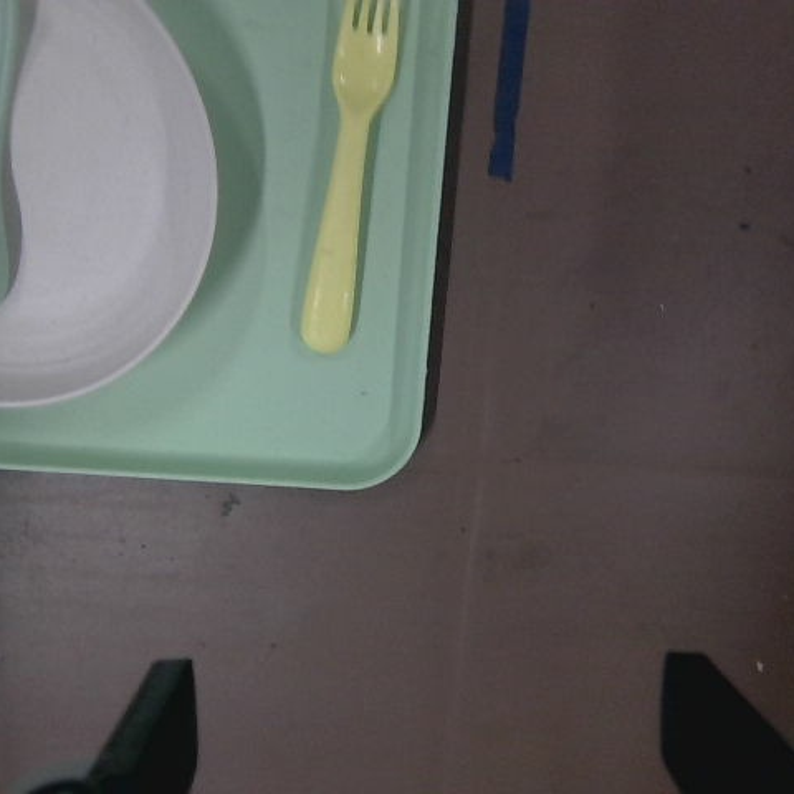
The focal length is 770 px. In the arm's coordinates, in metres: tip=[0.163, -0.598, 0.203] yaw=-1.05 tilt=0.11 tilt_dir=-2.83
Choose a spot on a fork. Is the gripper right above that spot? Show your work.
Fork: pixel (366, 50)
Spot straight below the gripper: (405, 429)
Gap right in the picture ≈ -0.014 m
Gap up in the picture ≈ 0.164 m
Picture right, in the arm's axes = (cos(yaw), sin(yaw)) = (cos(-1.05), sin(-1.05)) = (0.498, -0.867)
Picture up, in the arm's axes = (-sin(yaw), cos(yaw)) = (0.867, 0.498)
Move = gap right × picture right + gap up × picture up = -0.014 × (0.498, -0.867) + 0.164 × (0.867, 0.498) = (0.135, 0.094) m
New position = tip + move = (0.163, -0.598) + (0.135, 0.094) = (0.298, -0.504) m
Distance to move = √(0.135² + 0.094²) = 0.165 m
Lined up (within 0.02 m)? 0.165 ≥ 0.02, so no
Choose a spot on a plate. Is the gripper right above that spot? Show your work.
Plate: pixel (111, 141)
Spot straight below the gripper: (405, 429)
Gap right in the picture ≈ -0.124 m
Gap up in the picture ≈ 0.131 m
Picture right, in the arm's axes = (cos(yaw), sin(yaw)) = (cos(-1.05), sin(-1.05)) = (0.498, -0.867)
Picture up, in the arm's axes = (-sin(yaw), cos(yaw)) = (0.867, 0.498)
Move = gap right × picture right + gap up × picture up = -0.124 × (0.498, -0.867) + 0.131 × (0.867, 0.498) = (0.052, 0.173) m
New position = tip + move = (0.163, -0.598) + (0.052, 0.173) = (0.215, -0.425) m
Distance to move = √(0.052² + 0.173²) = 0.181 m
Lined up (within 0.02 m)? 0.181 ≥ 0.02, so no
